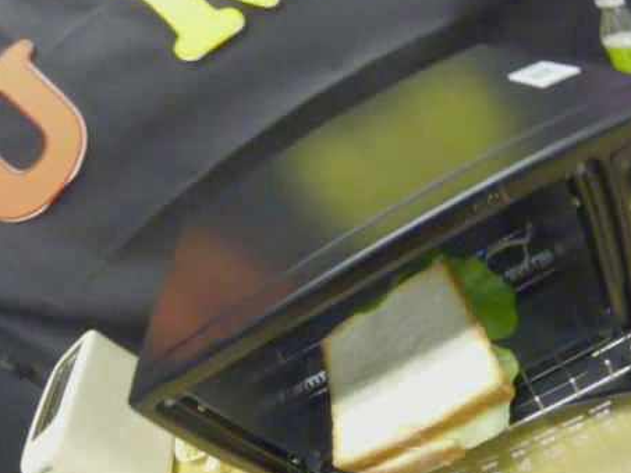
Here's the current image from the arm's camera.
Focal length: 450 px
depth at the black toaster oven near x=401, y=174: 224 mm.
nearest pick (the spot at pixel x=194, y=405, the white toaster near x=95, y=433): The spot at pixel x=194, y=405.
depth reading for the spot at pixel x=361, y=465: 214 mm.
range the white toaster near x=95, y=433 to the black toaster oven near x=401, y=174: 425 mm.
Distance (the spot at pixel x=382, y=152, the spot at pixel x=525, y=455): 243 mm.
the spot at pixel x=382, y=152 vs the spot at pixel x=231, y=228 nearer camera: The spot at pixel x=382, y=152.
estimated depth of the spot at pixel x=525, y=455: 238 mm.
